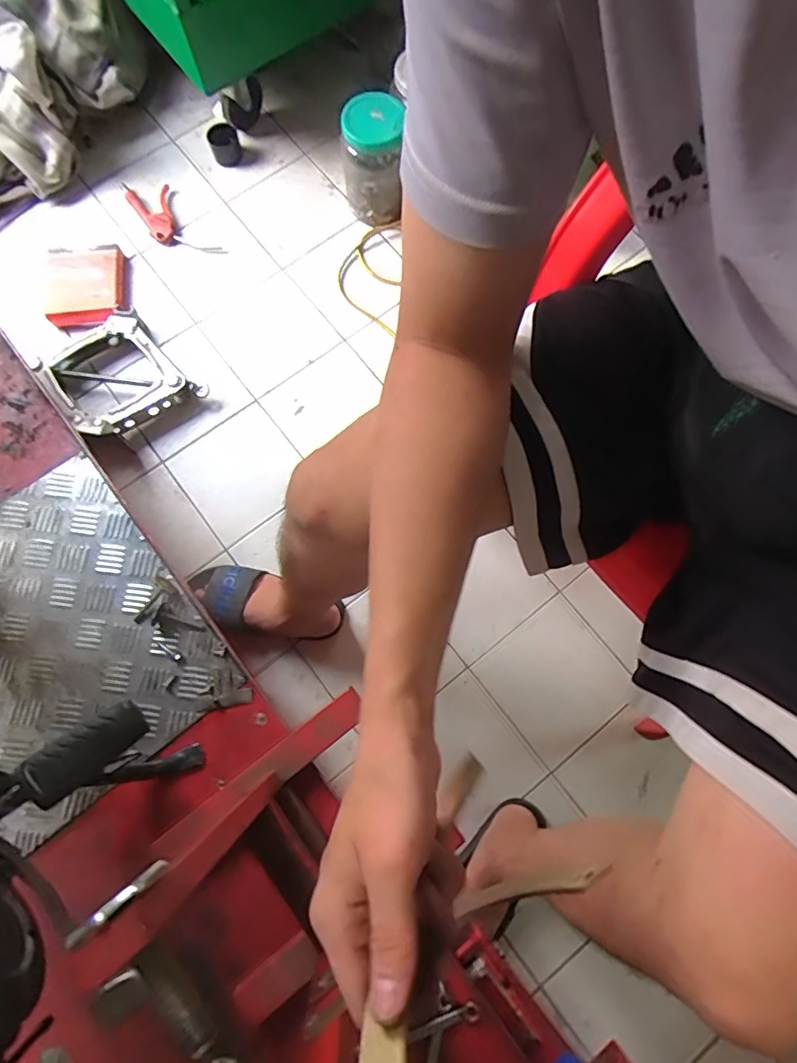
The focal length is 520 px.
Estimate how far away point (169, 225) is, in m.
1.008
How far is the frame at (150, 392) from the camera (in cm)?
93.2
